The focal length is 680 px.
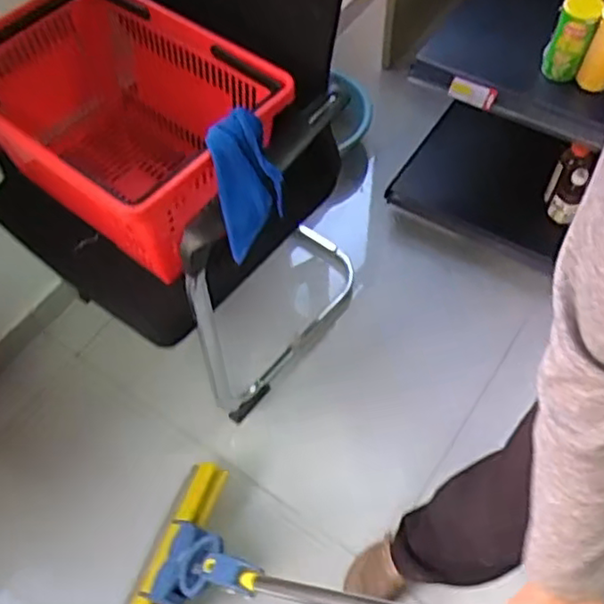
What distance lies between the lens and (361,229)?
1.84 m

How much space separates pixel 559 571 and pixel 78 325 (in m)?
1.16

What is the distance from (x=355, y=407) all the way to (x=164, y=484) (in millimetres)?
439

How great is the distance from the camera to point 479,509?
912 mm

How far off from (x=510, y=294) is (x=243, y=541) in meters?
0.76

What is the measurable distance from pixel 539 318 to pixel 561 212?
22.8 cm

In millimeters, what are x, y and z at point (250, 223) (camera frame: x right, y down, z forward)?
(-68, -104, 885)

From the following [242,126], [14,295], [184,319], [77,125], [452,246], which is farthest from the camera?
[452,246]

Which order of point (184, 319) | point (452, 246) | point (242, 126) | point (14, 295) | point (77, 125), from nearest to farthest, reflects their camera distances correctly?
1. point (242, 126)
2. point (184, 319)
3. point (77, 125)
4. point (14, 295)
5. point (452, 246)

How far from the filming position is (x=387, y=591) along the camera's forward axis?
3.867 ft

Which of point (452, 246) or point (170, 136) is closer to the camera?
point (170, 136)

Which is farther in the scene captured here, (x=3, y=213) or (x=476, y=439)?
(x=476, y=439)

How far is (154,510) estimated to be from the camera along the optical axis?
145.1 cm

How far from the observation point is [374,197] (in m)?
1.79

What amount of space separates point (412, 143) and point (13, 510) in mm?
1345

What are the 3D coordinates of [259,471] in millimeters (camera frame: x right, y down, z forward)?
(-84, 336, 1340)

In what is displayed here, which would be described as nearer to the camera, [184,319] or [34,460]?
[184,319]

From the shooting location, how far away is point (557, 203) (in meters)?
1.45

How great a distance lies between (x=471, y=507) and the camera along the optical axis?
36.82 inches

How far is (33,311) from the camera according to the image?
4.529ft

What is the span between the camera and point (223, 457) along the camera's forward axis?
4.408 feet

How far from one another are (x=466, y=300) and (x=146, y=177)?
2.455 ft

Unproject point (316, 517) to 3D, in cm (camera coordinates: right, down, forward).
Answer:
(2.8, 41.3, 130.8)
